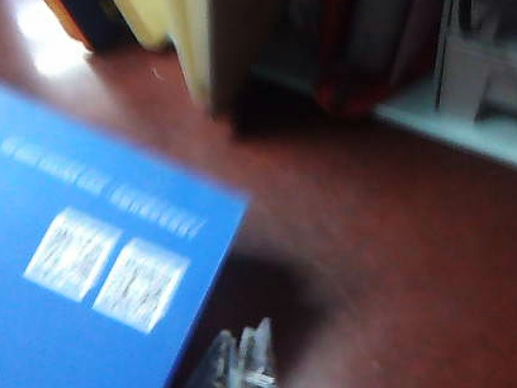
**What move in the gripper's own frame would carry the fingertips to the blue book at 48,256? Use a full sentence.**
The gripper should go 6.9 centimetres left, 5.2 centimetres down and 7.2 centimetres forward.

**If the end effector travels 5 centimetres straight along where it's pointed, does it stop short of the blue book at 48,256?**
yes

